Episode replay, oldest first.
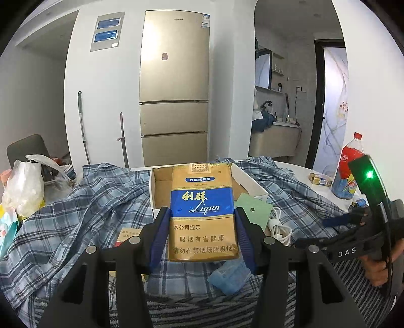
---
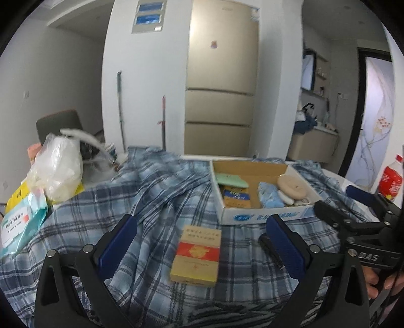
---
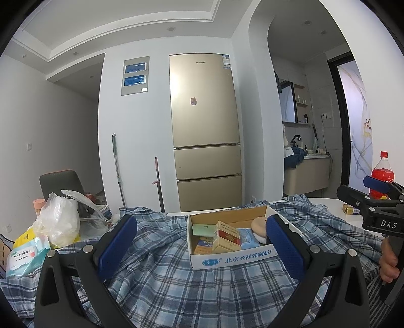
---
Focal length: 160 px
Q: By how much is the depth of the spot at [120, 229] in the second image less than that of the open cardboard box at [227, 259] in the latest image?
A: 16.7 cm
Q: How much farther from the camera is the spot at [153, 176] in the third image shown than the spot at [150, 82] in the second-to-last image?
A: 33.1 cm
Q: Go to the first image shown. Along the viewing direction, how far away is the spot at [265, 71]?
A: Approx. 168.1 cm
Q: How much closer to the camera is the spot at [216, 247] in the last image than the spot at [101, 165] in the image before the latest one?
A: 7.4 cm
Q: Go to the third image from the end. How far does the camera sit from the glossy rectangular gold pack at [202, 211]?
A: Approx. 11.6 cm
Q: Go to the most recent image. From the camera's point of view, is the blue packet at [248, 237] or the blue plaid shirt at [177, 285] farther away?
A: The blue packet
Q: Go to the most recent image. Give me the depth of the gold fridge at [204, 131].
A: Approx. 115.2 cm
